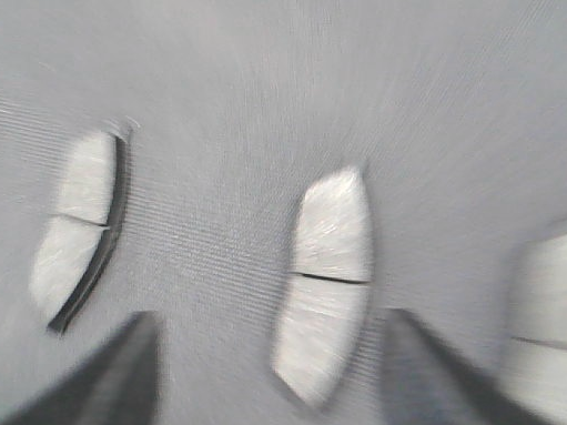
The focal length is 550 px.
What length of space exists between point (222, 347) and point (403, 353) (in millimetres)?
183

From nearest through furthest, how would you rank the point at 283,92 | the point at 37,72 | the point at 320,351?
the point at 320,351, the point at 283,92, the point at 37,72

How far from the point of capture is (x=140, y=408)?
0.324 ft

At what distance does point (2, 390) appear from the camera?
11.78 inches

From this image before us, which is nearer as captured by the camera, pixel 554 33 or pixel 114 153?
pixel 554 33

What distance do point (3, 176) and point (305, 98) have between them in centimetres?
18.5

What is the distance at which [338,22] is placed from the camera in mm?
288

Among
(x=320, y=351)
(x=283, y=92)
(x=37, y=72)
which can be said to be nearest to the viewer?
(x=320, y=351)

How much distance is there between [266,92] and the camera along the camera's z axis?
29.1cm

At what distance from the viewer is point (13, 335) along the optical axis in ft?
0.997

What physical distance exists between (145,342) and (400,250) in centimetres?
17.5

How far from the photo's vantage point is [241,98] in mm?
294

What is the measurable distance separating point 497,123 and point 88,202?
0.693 feet

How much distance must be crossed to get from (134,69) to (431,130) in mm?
169

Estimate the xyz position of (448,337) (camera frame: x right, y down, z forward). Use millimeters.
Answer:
(72, 55, 245)

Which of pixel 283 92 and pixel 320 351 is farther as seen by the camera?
pixel 283 92

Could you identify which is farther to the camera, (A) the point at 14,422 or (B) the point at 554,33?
(B) the point at 554,33

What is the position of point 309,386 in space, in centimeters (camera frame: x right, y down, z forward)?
(1.2, 8.0, 25.4)

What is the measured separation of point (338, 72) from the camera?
0.927 ft

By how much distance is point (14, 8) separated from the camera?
1.147ft

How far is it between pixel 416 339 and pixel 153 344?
5.0 cm

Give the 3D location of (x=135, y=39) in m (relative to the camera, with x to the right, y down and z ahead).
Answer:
(-0.085, -0.100, 0.320)

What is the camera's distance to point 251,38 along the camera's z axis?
30.0 centimetres
